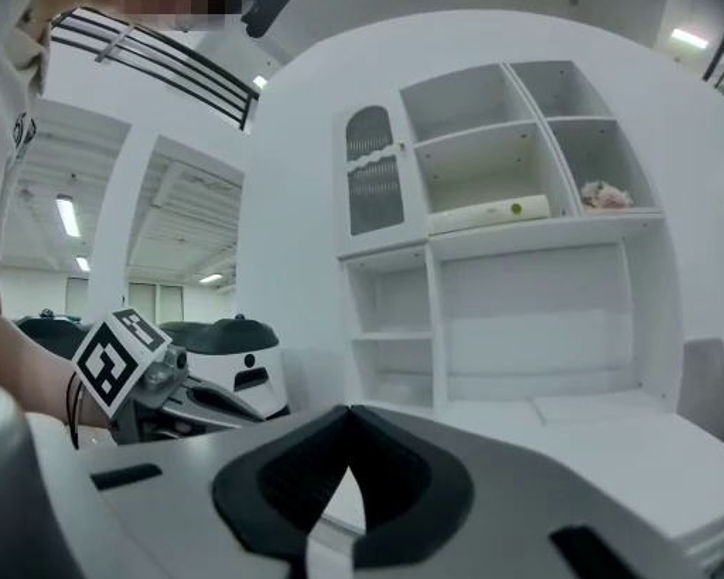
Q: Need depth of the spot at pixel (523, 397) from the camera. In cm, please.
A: It's roughly 57.9 cm from the lens.
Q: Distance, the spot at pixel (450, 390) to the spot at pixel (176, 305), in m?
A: 6.551 m
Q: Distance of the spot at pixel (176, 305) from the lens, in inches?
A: About 180.1 in from the camera.
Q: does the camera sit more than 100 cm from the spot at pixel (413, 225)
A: No.
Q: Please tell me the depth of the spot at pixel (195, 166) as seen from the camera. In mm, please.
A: 1376 mm, roughly.
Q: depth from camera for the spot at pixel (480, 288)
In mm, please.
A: Looks like 707 mm.
